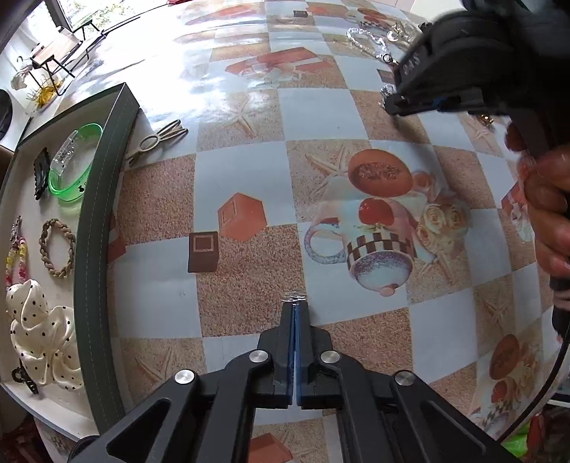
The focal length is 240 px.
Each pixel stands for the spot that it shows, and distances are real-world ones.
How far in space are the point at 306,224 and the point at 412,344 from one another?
10.7 cm

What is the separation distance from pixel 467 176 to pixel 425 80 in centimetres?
11.2

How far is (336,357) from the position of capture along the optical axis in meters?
0.073

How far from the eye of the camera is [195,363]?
0.396ft

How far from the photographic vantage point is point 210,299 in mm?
133

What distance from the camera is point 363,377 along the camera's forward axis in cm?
6.1

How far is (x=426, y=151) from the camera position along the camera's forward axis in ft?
0.561

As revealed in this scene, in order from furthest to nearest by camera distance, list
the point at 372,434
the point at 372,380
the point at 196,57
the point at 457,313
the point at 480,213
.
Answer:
the point at 196,57 → the point at 480,213 → the point at 457,313 → the point at 372,380 → the point at 372,434

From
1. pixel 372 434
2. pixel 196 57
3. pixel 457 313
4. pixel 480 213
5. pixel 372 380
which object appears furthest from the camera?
pixel 196 57

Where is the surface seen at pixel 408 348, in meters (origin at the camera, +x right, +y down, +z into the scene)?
(0.081, 0.076, 0.126)

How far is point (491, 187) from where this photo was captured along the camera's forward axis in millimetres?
167

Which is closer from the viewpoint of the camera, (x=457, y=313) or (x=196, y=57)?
(x=457, y=313)

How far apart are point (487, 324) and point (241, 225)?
209 millimetres

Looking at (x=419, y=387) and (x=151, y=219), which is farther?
(x=151, y=219)

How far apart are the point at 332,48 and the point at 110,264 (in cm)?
30.2

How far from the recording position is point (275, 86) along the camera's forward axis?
0.184 meters

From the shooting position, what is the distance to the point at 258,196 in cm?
15.2

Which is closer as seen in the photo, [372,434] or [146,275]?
[372,434]

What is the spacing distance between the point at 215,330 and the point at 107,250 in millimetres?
101

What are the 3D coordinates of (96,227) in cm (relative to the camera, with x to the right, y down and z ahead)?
(-13.1, -0.6, 12.6)

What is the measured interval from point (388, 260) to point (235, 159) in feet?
0.409

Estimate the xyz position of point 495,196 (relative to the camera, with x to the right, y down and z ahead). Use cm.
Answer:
(20.8, -4.0, 16.5)

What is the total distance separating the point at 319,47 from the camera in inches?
8.20
